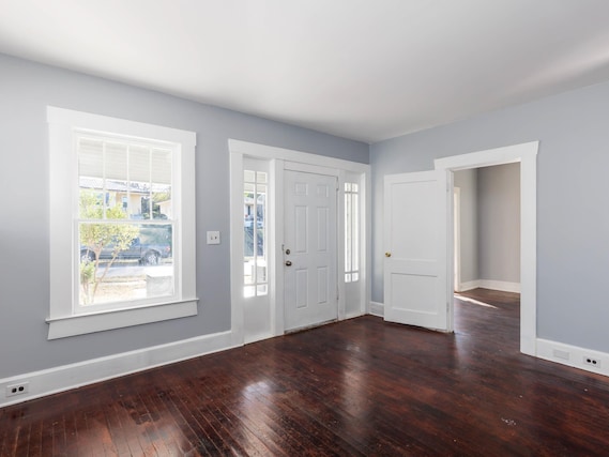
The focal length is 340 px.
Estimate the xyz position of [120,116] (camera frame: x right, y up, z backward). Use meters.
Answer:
(-1.69, 1.03, -3.18)

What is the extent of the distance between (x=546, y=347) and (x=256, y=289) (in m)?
3.18

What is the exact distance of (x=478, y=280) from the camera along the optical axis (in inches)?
285

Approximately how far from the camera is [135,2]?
81.0 inches

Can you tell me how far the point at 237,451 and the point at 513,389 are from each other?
7.34 ft

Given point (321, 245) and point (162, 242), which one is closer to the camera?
point (162, 242)

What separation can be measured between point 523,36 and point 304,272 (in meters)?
3.31

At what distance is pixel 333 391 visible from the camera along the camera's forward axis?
2776 mm

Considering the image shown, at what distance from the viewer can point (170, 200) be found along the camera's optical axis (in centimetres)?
354

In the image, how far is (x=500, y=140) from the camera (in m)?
3.76

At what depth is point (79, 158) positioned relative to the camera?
10.0ft

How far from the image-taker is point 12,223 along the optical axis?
2714mm

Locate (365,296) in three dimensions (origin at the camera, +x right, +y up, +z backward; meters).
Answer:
(0.96, -1.07, -5.24)

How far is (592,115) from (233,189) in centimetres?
363

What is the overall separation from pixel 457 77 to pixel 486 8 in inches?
38.6

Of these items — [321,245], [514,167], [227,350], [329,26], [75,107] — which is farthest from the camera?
[514,167]

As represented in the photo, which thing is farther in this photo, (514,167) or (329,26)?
(514,167)

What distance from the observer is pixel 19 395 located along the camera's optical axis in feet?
8.90

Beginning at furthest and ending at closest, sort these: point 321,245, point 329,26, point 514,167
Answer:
point 514,167 → point 321,245 → point 329,26

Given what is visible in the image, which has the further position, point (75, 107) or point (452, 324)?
point (452, 324)

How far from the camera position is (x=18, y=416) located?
8.24ft

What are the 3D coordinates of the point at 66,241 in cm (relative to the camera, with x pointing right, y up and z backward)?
(-199, -11, -292)

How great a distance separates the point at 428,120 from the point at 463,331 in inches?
107
